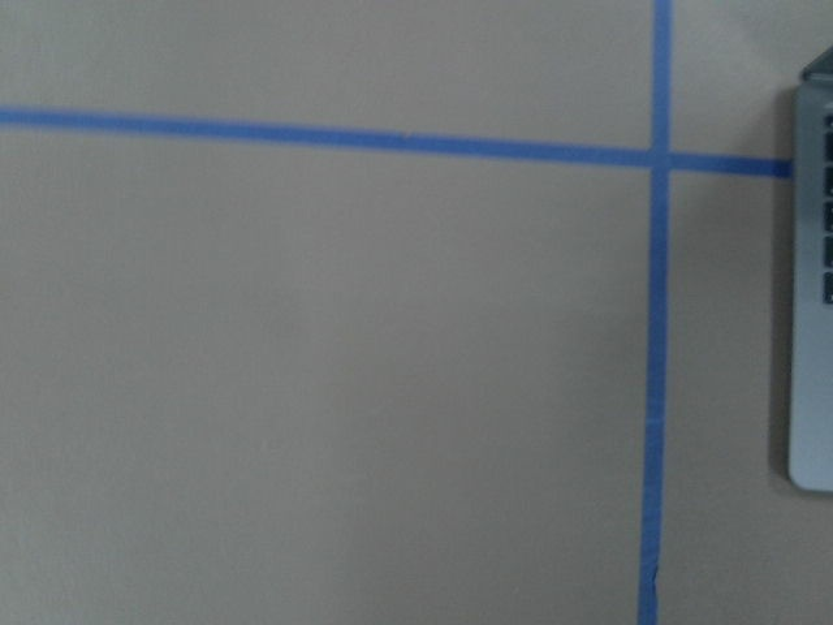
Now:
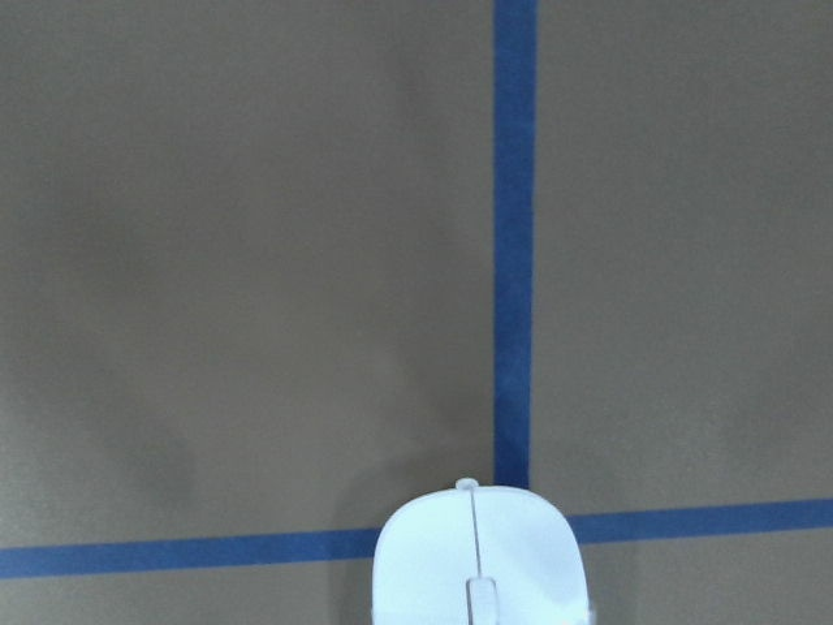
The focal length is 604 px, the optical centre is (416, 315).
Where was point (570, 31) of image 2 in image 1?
out of view
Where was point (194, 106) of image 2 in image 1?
out of view
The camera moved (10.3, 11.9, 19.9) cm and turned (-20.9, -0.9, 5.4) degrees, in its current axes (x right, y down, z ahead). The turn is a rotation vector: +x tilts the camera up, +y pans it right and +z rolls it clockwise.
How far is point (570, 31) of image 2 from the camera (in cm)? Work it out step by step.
In image 1: out of view, so can't triangulate
Depth ≈ 13.9 cm
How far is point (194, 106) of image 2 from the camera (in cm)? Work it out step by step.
In image 1: out of view, so can't triangulate
Depth ≈ 14.0 cm
